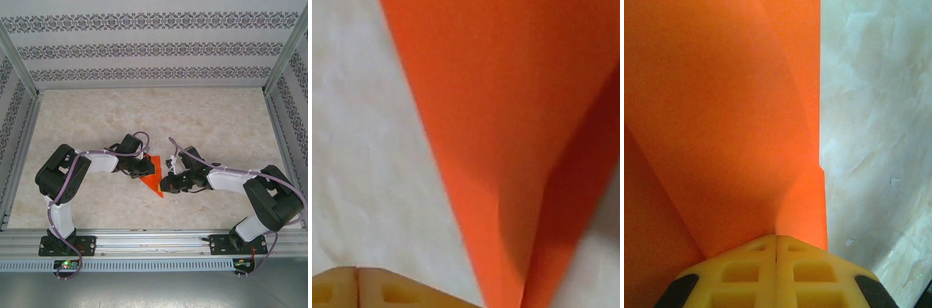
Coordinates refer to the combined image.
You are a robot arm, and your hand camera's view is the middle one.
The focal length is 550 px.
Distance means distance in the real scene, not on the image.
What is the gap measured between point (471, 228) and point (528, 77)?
0.040 metres

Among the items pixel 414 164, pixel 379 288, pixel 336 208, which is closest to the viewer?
pixel 379 288

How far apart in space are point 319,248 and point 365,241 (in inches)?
1.05

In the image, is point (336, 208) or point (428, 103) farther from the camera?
point (336, 208)

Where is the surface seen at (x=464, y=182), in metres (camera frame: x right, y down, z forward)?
(-0.001, 0.006, 0.127)

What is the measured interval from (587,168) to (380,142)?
0.057 meters

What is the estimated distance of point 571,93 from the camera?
10.3cm

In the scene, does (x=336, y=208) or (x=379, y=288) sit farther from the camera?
(x=336, y=208)

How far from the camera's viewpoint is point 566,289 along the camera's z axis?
118mm

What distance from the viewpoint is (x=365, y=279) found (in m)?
0.086

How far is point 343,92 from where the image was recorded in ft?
0.482

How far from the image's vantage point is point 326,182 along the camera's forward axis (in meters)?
0.165

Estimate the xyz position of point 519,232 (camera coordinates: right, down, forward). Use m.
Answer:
(0.010, 0.016, 0.120)

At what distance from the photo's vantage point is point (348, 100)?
0.481ft

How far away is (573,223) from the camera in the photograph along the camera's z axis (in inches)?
4.39

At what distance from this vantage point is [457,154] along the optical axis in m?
0.126

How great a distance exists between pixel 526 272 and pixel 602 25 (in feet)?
0.178

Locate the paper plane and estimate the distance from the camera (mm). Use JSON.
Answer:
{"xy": [560, 1], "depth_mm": 99}
